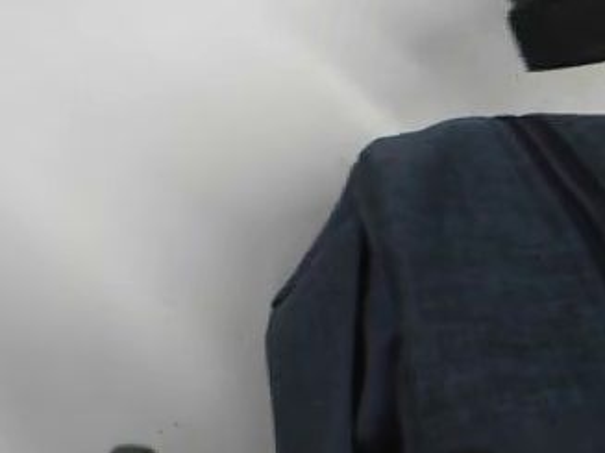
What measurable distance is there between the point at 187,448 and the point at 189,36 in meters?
0.200

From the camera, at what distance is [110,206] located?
16.36 inches

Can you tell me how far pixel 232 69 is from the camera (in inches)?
17.27

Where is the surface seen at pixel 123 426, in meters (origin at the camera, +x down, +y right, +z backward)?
(0.083, -0.075, -0.375)

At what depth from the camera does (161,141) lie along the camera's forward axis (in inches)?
16.82

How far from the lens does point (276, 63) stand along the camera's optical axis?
0.438 metres

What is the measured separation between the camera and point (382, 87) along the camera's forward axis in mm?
429

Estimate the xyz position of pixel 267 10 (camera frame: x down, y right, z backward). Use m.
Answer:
(-0.106, -0.017, -0.449)

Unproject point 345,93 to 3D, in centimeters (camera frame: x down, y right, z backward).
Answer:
(-6.3, 2.0, -42.9)

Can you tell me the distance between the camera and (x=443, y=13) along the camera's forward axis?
17.43 inches

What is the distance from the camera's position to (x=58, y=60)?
0.447 m

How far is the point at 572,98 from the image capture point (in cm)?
42.2

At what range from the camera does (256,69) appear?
0.437m
